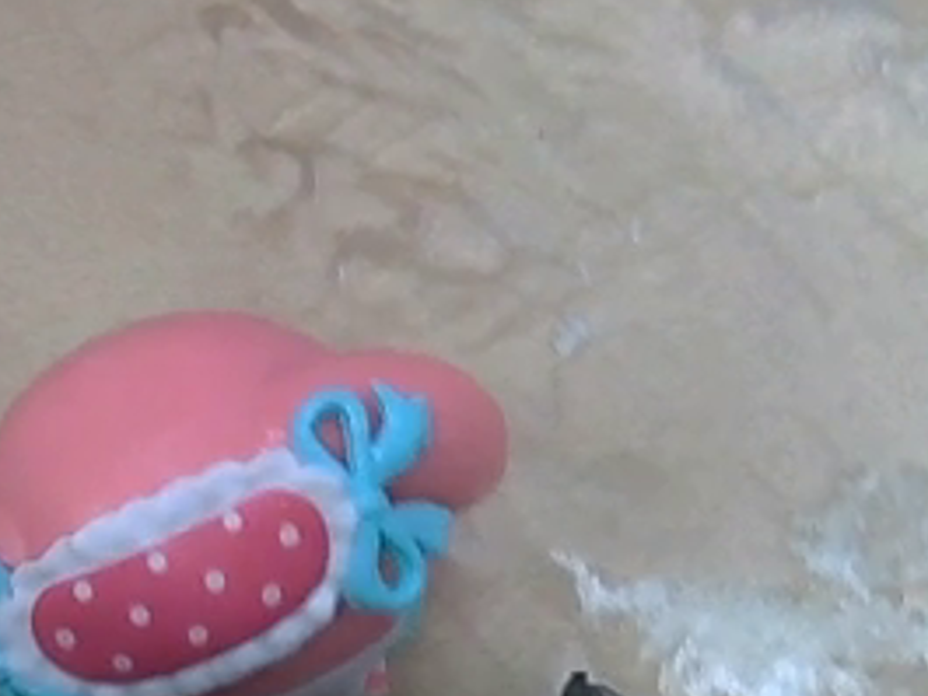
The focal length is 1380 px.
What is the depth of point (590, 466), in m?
0.161
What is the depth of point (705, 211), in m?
0.167
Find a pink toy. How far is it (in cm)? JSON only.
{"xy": [204, 529], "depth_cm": 11.0}
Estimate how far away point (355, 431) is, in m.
0.112
